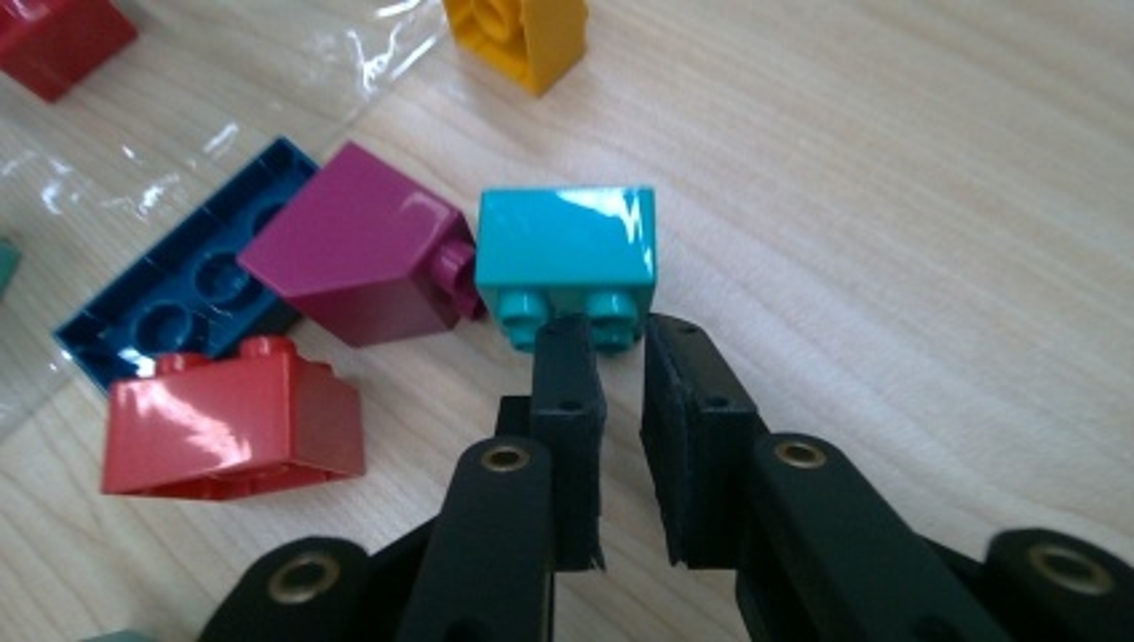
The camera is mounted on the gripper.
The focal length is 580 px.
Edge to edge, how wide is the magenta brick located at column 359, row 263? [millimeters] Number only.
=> 41
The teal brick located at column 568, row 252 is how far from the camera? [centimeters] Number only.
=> 10.4
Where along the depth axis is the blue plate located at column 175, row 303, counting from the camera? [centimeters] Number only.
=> 12.3
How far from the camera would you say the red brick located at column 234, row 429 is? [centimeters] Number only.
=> 9.4
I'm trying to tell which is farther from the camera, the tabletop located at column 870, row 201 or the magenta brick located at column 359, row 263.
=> tabletop
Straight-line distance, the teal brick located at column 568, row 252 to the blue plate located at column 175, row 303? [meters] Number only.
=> 0.086
